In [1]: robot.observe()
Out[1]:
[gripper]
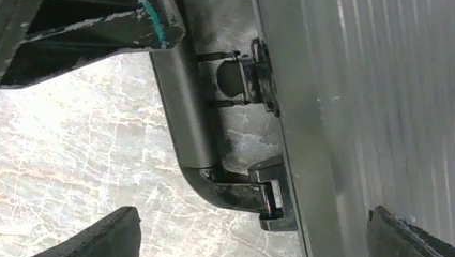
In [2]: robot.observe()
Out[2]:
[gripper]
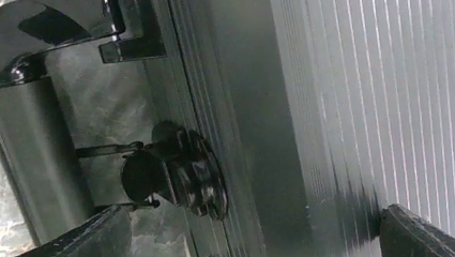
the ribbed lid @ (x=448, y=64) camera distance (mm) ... 154
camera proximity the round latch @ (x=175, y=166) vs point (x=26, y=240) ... round latch @ (x=175, y=166)
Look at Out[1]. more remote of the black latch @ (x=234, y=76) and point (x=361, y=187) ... black latch @ (x=234, y=76)
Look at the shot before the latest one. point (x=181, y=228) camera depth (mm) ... 287
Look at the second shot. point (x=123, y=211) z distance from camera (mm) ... 145
